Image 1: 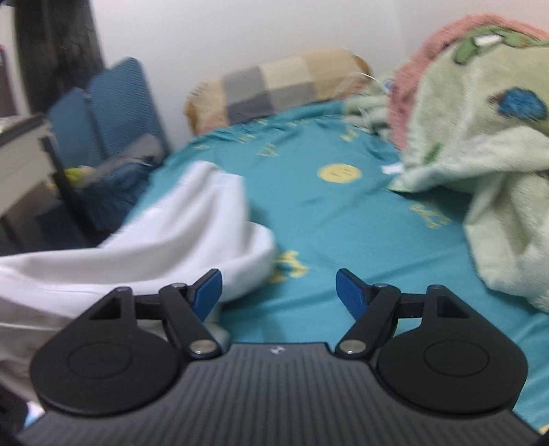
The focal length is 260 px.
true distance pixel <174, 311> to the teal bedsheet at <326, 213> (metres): 0.271
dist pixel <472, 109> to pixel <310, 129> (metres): 0.494
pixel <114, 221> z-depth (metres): 0.982
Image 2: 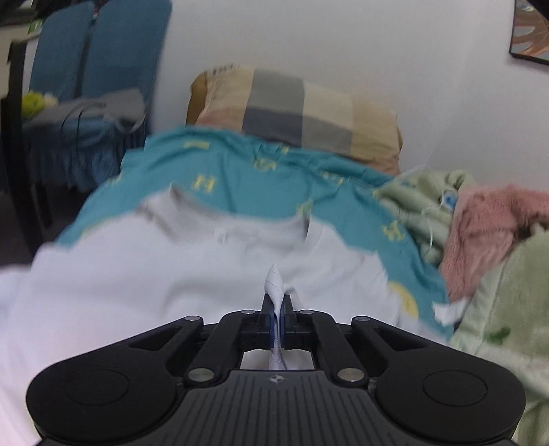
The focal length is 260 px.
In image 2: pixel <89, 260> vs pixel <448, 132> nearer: pixel <89, 260>
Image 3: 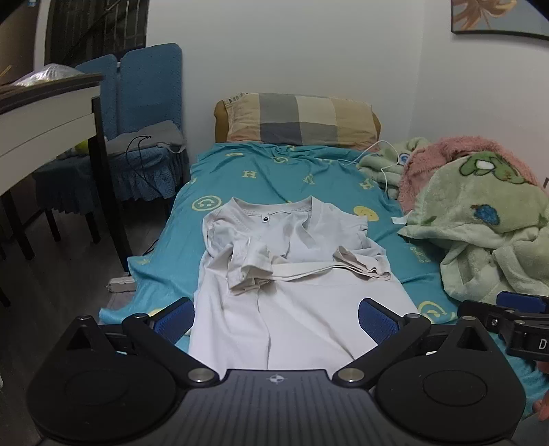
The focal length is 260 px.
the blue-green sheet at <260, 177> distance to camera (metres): 0.725
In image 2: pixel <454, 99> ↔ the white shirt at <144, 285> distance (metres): 1.394
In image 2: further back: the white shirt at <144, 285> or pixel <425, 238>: pixel <425, 238>
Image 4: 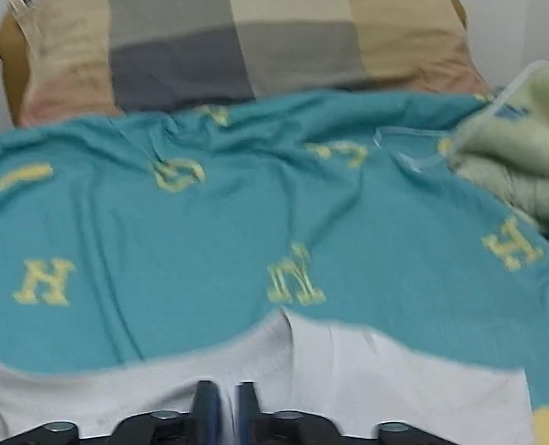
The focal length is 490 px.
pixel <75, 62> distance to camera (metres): 0.580
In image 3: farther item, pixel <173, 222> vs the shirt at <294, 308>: pixel <173, 222>
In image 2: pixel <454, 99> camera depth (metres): 0.880
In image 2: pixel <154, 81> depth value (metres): 0.829
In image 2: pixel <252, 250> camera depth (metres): 0.275
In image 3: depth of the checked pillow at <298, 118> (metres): 1.010
